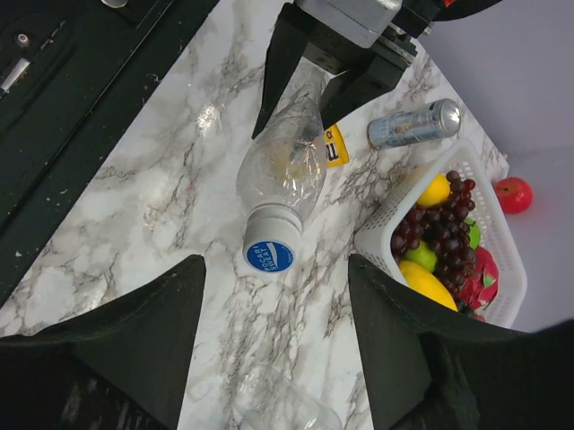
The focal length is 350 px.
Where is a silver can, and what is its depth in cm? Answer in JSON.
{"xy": [437, 120], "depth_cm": 46.5}
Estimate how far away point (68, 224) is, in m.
0.35
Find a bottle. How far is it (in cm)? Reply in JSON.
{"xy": [282, 174], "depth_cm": 20.3}
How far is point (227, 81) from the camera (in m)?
0.44
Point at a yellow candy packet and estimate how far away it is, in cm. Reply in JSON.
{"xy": [337, 156], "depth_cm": 52.4}
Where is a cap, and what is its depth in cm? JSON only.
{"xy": [272, 239], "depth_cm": 17.5}
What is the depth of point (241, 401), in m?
0.46
